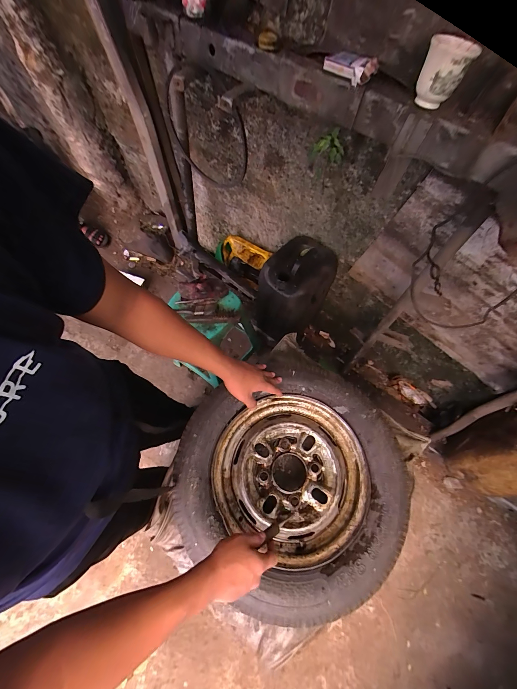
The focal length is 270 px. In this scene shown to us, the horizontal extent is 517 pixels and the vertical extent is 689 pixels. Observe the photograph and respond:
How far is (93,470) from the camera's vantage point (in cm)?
32.1

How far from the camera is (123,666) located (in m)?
0.273

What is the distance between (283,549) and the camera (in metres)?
0.550

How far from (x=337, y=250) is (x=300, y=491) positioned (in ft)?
2.751

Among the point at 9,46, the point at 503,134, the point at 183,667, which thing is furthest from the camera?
the point at 9,46

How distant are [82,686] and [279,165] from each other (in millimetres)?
1149

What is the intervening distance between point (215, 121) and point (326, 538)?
121.3 centimetres

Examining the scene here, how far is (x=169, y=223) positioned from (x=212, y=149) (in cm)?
59.0

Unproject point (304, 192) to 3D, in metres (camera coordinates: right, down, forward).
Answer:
(0.157, -0.521, 0.928)

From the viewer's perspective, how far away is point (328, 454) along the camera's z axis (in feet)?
1.956

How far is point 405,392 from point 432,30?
116.0 cm

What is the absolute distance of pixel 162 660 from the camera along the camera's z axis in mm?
922

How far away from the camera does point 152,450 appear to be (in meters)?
1.214

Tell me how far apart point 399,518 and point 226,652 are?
2.958 ft

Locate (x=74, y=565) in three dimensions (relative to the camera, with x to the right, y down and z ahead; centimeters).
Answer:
(-27.9, 33.5, 41.2)

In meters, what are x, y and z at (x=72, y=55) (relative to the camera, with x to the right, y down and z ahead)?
(-0.735, -1.142, 1.071)

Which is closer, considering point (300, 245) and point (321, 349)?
point (300, 245)

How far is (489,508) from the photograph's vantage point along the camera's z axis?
108.4cm

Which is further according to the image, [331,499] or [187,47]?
[187,47]

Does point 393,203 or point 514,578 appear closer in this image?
point 393,203

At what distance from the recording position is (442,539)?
41.73 inches

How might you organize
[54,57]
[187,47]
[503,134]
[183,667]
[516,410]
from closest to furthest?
[503,134], [187,47], [516,410], [183,667], [54,57]

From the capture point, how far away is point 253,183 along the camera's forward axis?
3.367 ft
